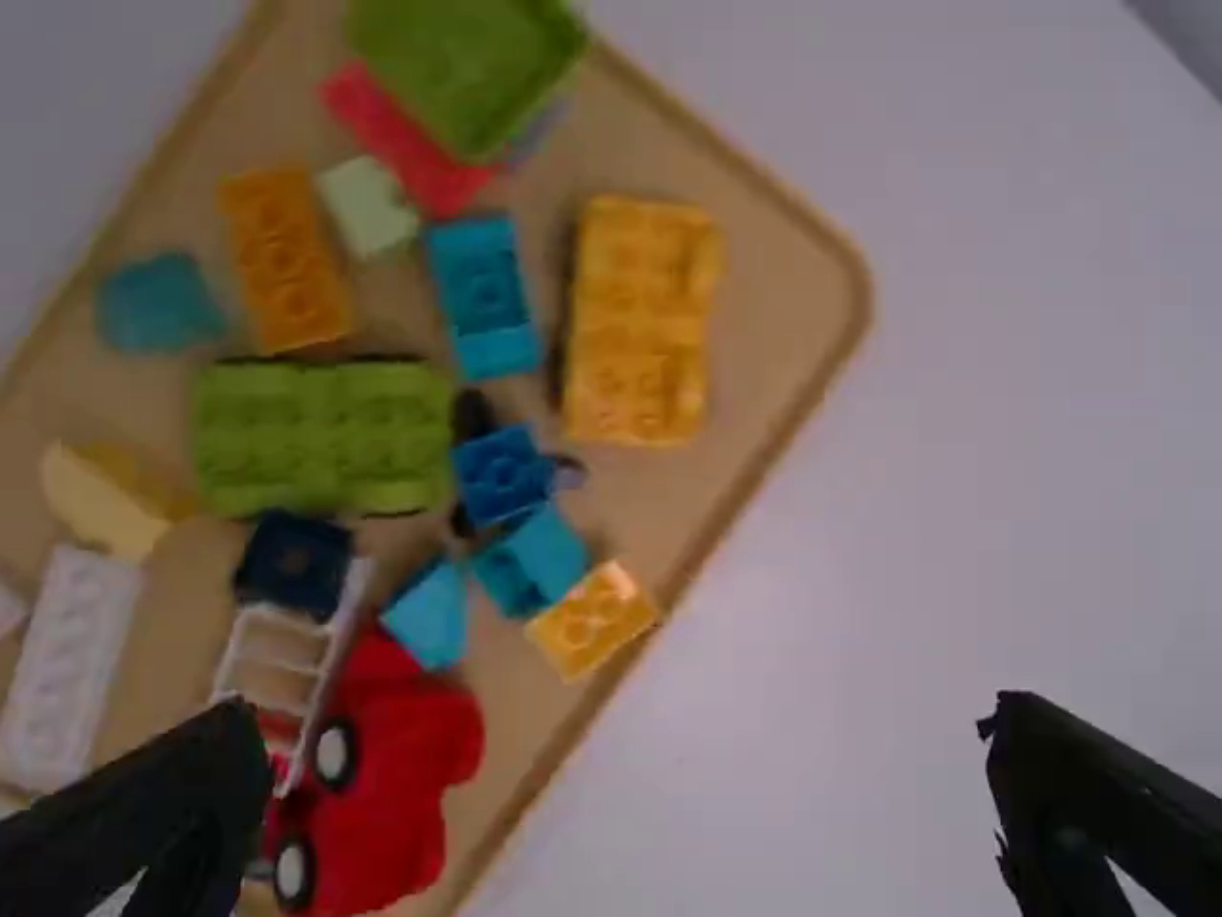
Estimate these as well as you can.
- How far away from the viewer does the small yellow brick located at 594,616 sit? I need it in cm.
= 30.2
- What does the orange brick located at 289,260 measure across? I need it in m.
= 0.037
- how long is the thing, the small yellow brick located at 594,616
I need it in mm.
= 48
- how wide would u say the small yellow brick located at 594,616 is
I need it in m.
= 0.033
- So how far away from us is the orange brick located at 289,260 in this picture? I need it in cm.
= 27.6
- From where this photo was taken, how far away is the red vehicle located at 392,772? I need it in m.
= 0.273
